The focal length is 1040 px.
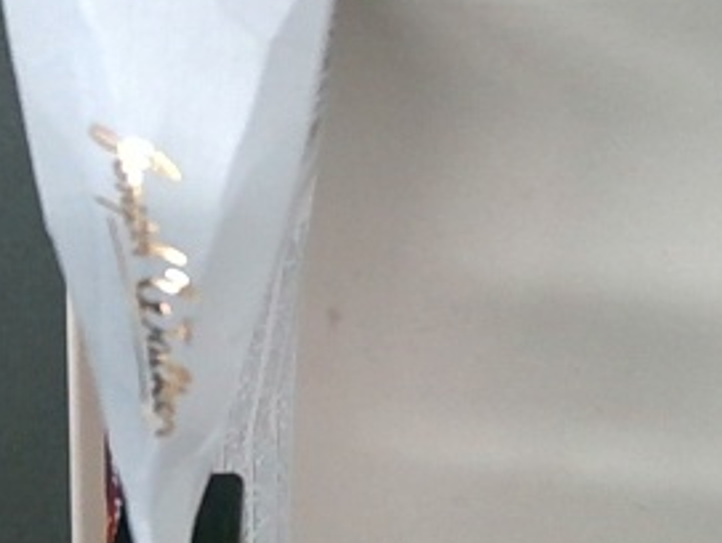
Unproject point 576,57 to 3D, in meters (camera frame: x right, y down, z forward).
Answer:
(0.057, -0.057, 0.278)

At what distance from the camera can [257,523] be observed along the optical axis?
0.262 meters

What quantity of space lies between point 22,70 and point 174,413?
45 millimetres

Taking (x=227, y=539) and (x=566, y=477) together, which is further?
(x=566, y=477)

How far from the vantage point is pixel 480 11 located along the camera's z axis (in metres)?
0.274

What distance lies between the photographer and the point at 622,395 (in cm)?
28.9

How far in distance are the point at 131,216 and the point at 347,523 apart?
186 millimetres

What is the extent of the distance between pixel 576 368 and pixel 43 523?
0.151m

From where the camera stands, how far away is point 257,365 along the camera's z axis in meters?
0.253

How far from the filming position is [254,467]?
26.3 centimetres

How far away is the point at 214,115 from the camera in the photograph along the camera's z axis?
0.389ft

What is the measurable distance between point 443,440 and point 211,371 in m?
0.171

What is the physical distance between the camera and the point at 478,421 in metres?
0.287

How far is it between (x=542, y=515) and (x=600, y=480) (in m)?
0.018

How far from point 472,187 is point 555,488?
0.085 metres

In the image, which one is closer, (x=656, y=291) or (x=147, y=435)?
(x=147, y=435)

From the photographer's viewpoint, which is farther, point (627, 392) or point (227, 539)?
point (627, 392)

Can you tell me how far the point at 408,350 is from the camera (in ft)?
0.928

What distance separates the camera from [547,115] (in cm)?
27.9

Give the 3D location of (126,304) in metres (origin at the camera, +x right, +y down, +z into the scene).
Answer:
(-0.027, 0.004, 0.119)

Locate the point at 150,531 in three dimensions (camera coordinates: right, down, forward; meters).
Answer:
(-0.025, 0.031, 0.123)
